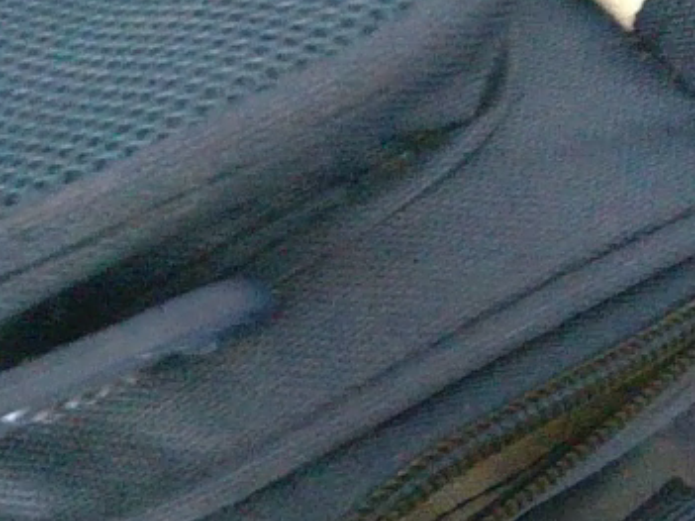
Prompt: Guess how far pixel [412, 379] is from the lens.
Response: About 7.7 centimetres.

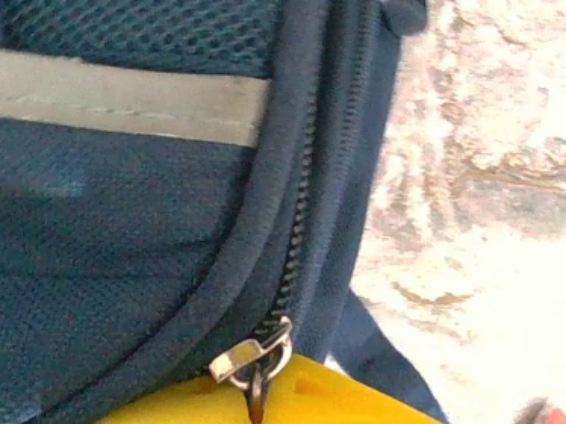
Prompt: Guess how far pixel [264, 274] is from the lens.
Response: About 8.5 centimetres.

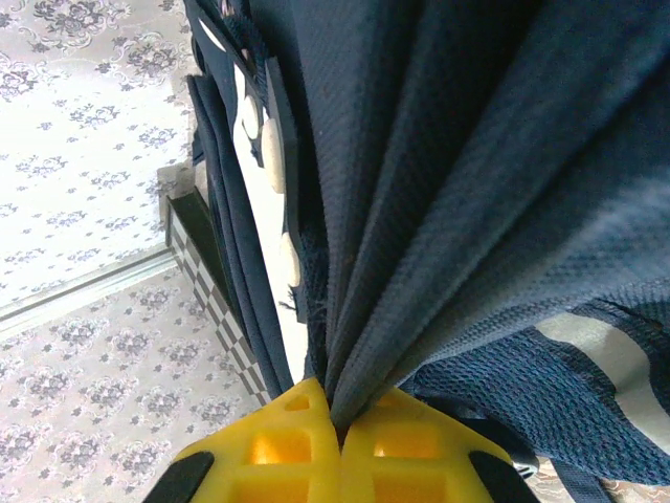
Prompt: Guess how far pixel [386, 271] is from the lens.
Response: About 6.2 centimetres.

